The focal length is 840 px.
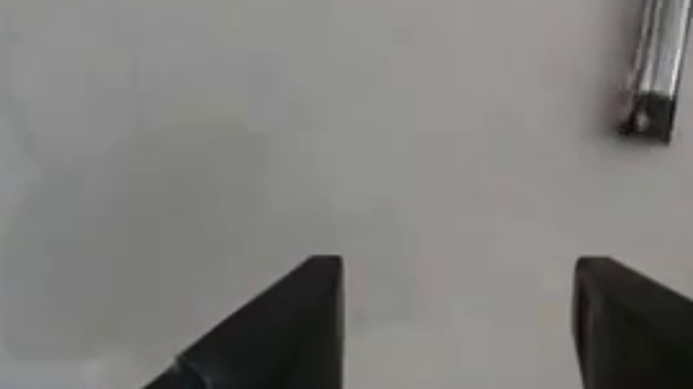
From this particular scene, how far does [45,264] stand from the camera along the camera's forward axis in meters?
0.203

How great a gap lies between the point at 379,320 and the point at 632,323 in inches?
5.41

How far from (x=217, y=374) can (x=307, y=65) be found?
0.490ft

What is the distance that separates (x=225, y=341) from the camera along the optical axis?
0.261 ft

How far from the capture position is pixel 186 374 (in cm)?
7.2

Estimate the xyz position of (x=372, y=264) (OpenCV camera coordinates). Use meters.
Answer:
(0.007, 0.018, 0.217)

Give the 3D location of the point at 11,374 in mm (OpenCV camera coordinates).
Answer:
(-79, 42, 203)

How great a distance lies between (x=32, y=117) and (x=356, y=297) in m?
0.091

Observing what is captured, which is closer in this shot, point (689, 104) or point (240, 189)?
point (240, 189)

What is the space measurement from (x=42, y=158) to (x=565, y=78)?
0.137 metres

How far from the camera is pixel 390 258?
0.218 metres

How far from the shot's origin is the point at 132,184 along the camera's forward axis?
0.207 m

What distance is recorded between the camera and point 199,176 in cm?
20.9

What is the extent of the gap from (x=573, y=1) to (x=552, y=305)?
0.273ft

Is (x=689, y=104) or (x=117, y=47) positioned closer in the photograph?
(x=117, y=47)

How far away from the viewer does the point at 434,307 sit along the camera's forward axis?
22.0cm

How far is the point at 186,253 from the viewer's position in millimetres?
209

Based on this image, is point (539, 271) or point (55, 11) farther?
point (539, 271)

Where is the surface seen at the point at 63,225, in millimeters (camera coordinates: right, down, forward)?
(-68, 7, 204)

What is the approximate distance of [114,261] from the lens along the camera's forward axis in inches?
8.12
